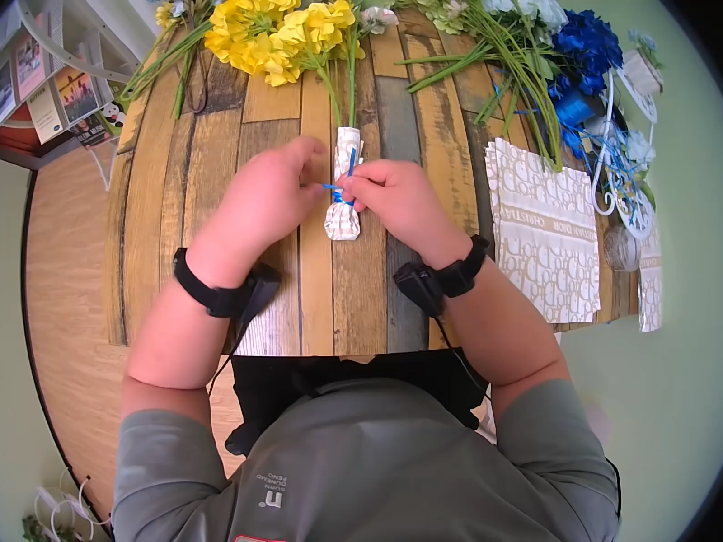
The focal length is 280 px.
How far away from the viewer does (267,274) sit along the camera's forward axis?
0.29 meters

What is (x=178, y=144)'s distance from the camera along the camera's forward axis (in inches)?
12.67

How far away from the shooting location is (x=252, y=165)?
0.24m

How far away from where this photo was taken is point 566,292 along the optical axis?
0.38 metres

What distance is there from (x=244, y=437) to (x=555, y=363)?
553 mm

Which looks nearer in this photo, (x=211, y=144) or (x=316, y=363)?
(x=211, y=144)

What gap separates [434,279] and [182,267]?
10.73 inches

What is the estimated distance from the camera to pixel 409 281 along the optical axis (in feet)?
1.01

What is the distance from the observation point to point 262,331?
335 mm

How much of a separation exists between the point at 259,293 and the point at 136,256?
227 mm

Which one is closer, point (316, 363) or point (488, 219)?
point (488, 219)

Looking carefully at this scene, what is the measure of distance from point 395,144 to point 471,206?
0.455 ft

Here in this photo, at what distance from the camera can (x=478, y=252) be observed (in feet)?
0.94

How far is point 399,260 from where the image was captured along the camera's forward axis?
35.7 cm

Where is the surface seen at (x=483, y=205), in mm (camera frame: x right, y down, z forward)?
(181, -96, 374)

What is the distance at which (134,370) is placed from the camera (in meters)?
0.23

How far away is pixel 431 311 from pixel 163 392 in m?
0.33

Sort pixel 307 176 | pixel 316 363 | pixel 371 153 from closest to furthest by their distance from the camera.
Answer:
pixel 307 176, pixel 371 153, pixel 316 363

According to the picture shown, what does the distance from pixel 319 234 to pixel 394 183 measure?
120mm

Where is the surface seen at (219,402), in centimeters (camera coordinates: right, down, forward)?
(-61.9, 58.3, 101.4)

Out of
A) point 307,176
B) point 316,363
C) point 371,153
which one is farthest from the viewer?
point 316,363

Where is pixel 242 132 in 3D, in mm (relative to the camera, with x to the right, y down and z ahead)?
(-166, -202, 337)
